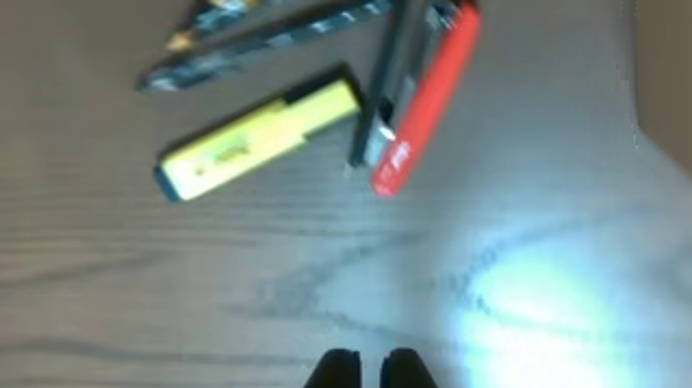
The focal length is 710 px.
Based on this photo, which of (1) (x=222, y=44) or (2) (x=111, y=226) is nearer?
(1) (x=222, y=44)

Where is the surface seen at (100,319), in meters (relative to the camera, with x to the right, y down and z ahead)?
(-0.144, 0.073, 0.426)

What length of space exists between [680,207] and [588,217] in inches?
1.84

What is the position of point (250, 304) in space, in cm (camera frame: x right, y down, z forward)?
(-5.4, 6.2, 41.1)

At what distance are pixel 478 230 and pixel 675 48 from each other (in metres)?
0.14

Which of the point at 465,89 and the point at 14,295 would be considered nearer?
the point at 465,89

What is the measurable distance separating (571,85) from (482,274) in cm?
11.3

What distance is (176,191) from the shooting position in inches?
14.88

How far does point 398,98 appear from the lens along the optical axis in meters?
0.34

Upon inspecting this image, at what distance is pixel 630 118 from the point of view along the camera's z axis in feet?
1.15

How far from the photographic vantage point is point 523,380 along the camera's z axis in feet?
1.34

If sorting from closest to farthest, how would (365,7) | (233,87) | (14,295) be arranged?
1. (365,7)
2. (233,87)
3. (14,295)

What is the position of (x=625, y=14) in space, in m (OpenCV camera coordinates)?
(0.137, -0.088, 0.335)

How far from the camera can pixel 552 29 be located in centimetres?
34.0

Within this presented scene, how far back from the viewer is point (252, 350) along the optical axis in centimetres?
42.1

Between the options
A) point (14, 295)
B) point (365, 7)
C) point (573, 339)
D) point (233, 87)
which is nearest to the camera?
point (365, 7)

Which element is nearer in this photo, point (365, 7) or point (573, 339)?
point (365, 7)

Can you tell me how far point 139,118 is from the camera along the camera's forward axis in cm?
38.0

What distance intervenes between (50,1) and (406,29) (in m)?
0.19

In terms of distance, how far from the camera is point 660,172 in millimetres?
358

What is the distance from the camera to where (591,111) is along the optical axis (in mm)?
352

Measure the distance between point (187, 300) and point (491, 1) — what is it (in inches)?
9.35

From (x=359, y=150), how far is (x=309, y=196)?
46mm
